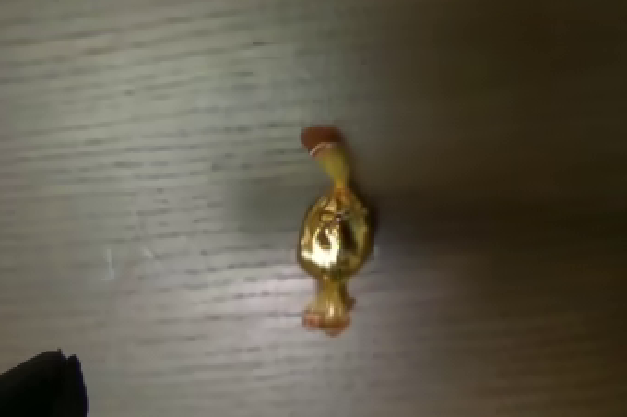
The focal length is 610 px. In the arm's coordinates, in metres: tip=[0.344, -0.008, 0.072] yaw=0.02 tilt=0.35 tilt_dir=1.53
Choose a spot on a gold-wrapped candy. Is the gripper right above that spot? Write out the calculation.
Gold-wrapped candy: pixel (336, 240)
Where the gripper would land: (366, 241)
Offset right in the picture ≈ -0.009 m
Offset up in the picture ≈ 0.001 m
Picture right, in the arm's axes = (cos(yaw), sin(yaw)) = (cos(0.02), sin(0.02)) = (1.000, 0.020)
Picture up, in the arm's axes = (-sin(yaw), cos(yaw)) = (-0.020, 1.000)
Move = offset right × picture right + offset up × picture up = -0.009 × (1.000, 0.020) + 0.001 × (-0.020, 1.000) = (-0.009, 0.001) m
Goal = tip + move = (0.344, -0.008) + (-0.009, 0.001) = (0.335, -0.007) m
Length of the move = √((-0.009)² + 0.001²) = 0.009 m
Lined up (within 0.02 m)? 0.009 < 0.02, so yes
